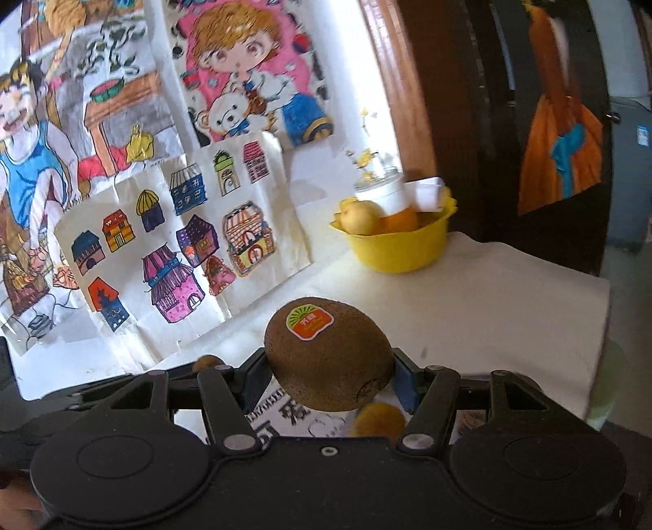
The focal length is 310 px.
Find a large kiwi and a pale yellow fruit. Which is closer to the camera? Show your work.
Large kiwi: at (336, 359), depth ≈ 10.8 cm
Pale yellow fruit: at (361, 216), depth ≈ 43.0 cm
Comparison: 10.8 < 43.0
Closer to the camera: large kiwi
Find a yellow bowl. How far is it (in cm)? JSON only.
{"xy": [401, 251], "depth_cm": 45.0}
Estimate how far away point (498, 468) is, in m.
0.04
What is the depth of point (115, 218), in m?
0.32
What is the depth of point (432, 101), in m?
0.46
